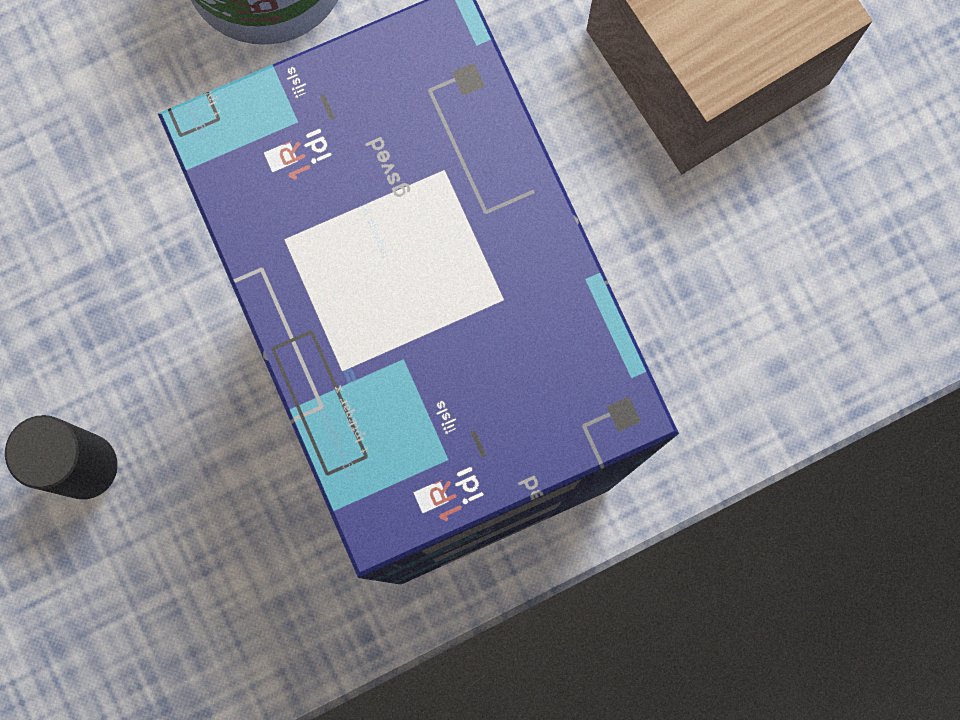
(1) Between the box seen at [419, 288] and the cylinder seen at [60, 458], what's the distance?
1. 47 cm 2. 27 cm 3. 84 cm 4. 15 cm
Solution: 4. 15 cm
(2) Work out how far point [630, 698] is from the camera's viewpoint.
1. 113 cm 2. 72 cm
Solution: 1. 113 cm
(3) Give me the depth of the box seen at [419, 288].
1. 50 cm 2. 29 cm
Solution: 2. 29 cm
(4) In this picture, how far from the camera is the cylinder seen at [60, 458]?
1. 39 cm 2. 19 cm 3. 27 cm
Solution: 1. 39 cm
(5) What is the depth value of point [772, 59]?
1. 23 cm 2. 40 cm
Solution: 2. 40 cm
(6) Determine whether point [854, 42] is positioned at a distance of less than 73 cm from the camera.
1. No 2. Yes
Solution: 2. Yes
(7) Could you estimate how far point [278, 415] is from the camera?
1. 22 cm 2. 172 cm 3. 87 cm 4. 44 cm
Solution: 4. 44 cm
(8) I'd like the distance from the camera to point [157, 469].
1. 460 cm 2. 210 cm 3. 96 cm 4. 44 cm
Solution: 4. 44 cm
